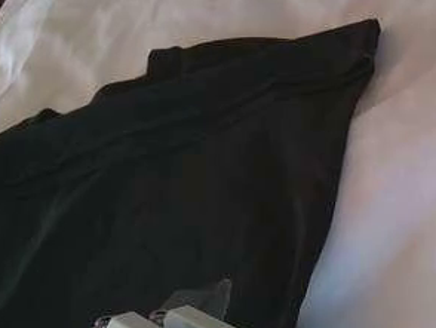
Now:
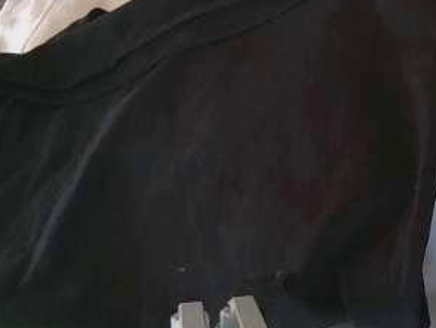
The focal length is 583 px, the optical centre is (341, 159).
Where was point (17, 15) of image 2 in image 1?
out of view
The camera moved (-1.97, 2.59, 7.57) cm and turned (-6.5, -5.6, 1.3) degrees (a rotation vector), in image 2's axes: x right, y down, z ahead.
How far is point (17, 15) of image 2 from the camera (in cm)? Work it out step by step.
In image 1: out of view, so can't triangulate
Depth by eye ≈ 80.1 cm
